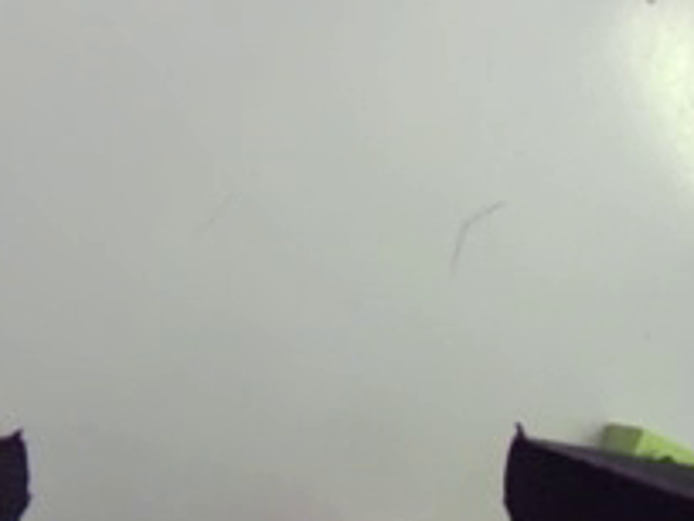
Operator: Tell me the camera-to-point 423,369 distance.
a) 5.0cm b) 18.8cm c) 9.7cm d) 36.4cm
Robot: b)
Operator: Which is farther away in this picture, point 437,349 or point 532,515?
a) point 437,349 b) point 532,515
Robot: a)
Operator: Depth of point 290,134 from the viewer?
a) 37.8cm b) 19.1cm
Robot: b)
